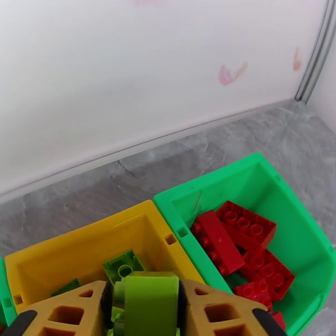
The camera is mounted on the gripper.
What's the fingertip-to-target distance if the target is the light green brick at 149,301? roughly 1.6 centimetres
